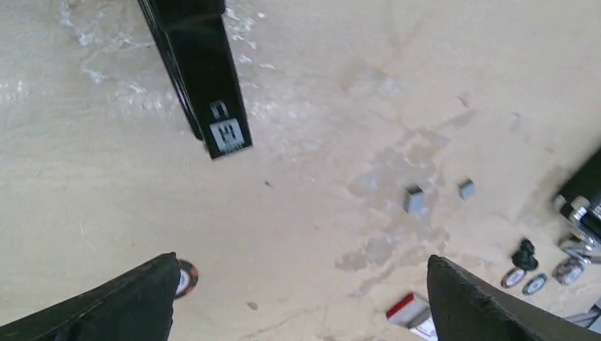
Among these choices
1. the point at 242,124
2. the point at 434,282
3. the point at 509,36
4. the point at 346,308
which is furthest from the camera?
the point at 346,308

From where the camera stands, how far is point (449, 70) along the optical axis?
0.290 meters

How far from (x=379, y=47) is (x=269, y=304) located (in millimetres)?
229

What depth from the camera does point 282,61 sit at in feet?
0.798

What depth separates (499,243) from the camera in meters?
0.451

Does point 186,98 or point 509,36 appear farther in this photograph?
point 509,36

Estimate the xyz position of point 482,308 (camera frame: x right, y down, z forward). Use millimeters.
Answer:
(42, 32, 93)

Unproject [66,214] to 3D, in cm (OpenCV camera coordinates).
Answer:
(-13.4, 2.5, 24.7)

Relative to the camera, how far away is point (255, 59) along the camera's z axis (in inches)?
9.34

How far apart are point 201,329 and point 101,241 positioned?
0.126 metres

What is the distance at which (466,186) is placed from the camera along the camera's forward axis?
36.4 cm

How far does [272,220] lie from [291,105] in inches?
3.59

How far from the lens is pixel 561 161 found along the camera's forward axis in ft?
1.331

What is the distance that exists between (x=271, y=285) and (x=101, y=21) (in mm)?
230

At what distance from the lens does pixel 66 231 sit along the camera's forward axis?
253 mm

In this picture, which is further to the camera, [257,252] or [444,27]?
[257,252]

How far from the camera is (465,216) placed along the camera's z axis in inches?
15.60
